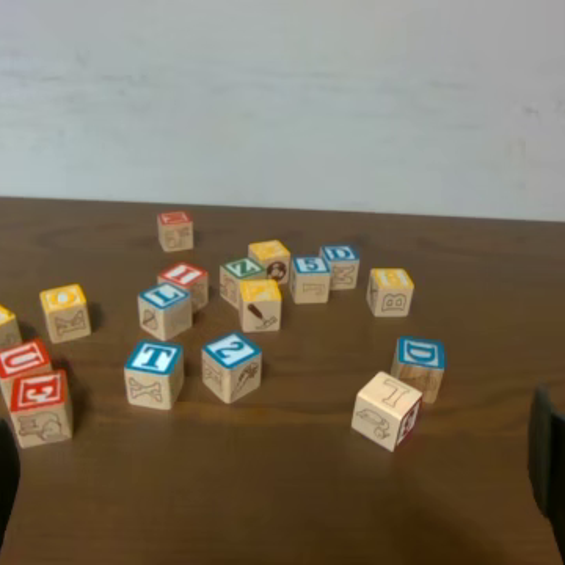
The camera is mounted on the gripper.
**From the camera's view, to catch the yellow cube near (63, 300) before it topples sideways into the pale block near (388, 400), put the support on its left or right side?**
right

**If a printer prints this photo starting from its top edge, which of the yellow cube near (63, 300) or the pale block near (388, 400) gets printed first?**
the yellow cube

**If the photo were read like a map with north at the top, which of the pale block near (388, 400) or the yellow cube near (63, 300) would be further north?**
the yellow cube

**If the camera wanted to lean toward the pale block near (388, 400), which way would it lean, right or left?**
right

